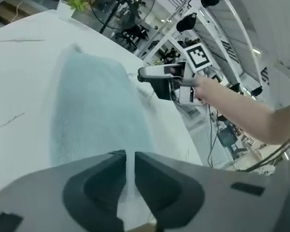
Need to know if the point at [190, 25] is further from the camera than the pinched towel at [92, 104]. Yes
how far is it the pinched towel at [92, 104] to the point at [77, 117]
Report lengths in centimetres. About 4 cm
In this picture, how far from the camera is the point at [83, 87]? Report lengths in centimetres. About 20 cm
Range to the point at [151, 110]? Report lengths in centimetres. About 36 cm
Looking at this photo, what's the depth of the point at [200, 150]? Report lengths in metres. About 1.50 m
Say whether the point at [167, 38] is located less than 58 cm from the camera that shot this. No
